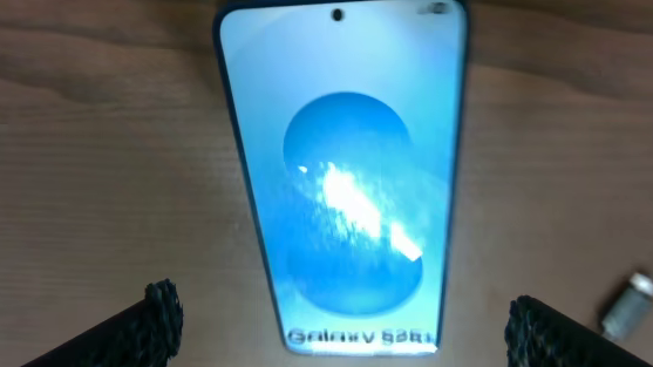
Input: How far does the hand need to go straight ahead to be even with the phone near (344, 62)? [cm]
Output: ~4.7 cm
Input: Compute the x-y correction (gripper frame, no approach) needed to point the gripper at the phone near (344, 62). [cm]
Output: 0.1 cm to the right, 5.5 cm up
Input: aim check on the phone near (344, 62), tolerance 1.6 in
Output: No
